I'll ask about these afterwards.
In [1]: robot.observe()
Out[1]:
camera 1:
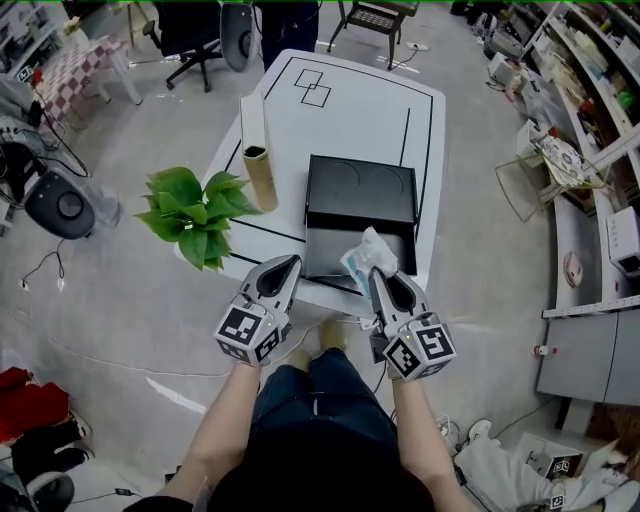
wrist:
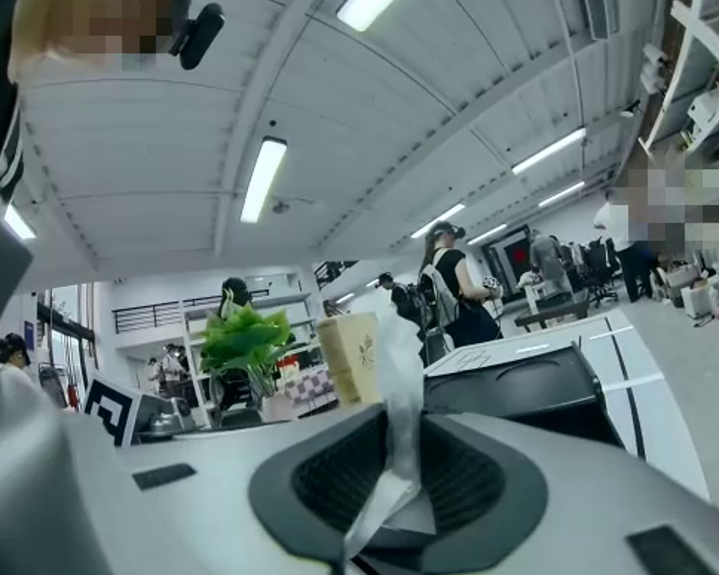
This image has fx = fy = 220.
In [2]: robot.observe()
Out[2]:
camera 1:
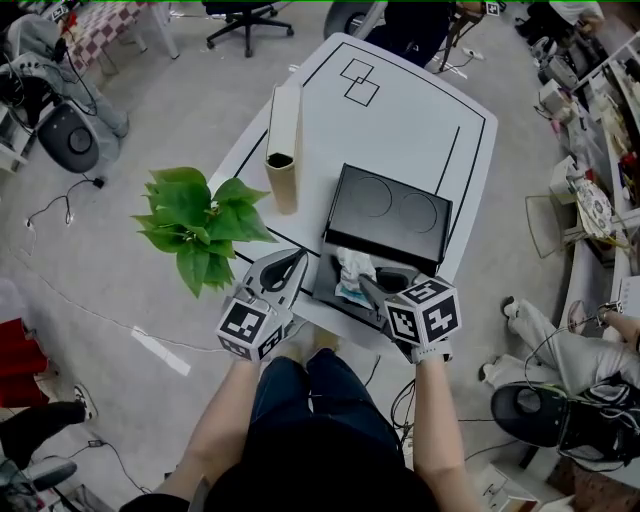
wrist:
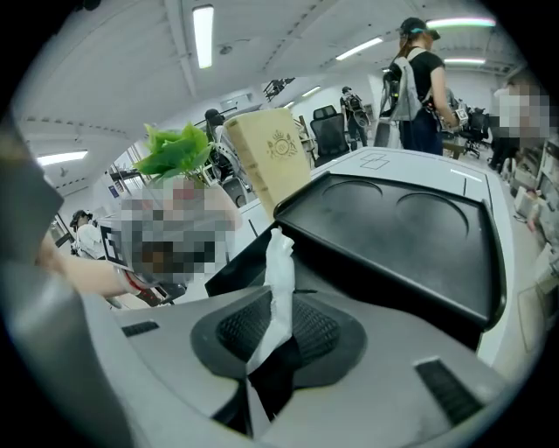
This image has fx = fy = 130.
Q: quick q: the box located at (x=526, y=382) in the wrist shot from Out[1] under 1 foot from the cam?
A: yep
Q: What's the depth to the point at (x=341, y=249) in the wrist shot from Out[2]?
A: 0.4 feet
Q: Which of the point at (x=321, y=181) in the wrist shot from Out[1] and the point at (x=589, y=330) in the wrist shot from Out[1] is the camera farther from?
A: the point at (x=321, y=181) in the wrist shot from Out[1]
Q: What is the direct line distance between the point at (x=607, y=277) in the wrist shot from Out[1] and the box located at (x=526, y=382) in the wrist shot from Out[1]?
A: 16.8 feet
